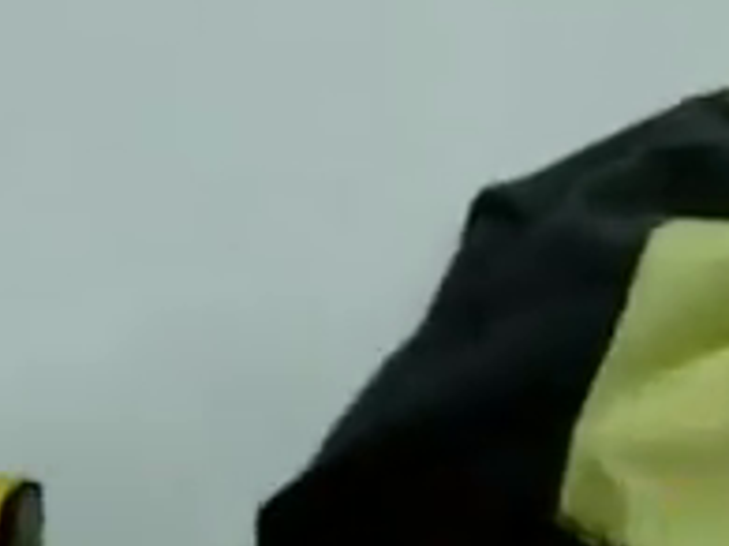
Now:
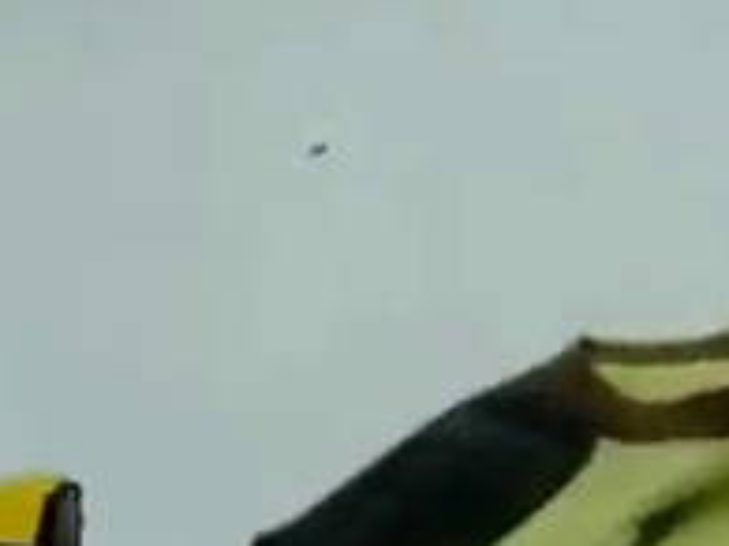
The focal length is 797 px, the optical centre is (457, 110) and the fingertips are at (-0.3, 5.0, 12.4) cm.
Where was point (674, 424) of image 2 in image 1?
out of view
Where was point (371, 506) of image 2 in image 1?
[611, 162]
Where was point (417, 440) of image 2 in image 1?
[648, 124]
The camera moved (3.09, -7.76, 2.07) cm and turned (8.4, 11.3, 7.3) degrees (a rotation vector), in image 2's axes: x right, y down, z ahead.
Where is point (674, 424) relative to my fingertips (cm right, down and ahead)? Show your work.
In image 1: out of view, so can't triangulate
Depth by eye ≈ 25.2 cm
Right of the camera ≈ 7.5 cm
Down from the camera ≈ 10.8 cm
Offset = (right, down, depth) − fingertips = (7.5, 10.8, 25.2) − (-0.3, 5.0, 12.4) = (7.8, 5.8, 12.8) cm
Would closing now pinch that exact spot? no
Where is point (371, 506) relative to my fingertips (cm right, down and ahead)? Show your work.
In image 1: (611, 162)
Lens distortion: too large to triangulate
Depth by eye ≈ 24.0 cm
Right of the camera ≈ -2.8 cm
Down from the camera ≈ 13.1 cm
Offset = (right, down, depth) − fingertips = (-2.8, 13.1, 24.0) − (-0.3, 5.0, 12.4) = (-2.5, 8.1, 11.6) cm
Would closing now pinch that exact spot? no
